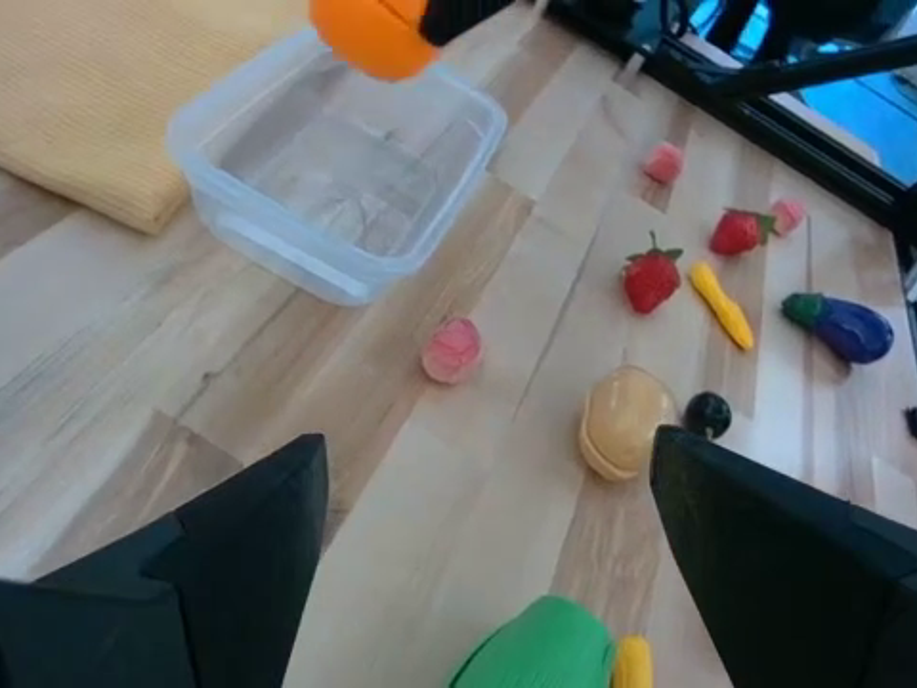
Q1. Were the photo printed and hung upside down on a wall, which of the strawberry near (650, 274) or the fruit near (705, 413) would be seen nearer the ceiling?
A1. The fruit

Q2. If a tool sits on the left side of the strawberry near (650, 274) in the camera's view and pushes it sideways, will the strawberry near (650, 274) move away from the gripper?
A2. Yes

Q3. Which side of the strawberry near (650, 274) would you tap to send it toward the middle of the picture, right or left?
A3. Right

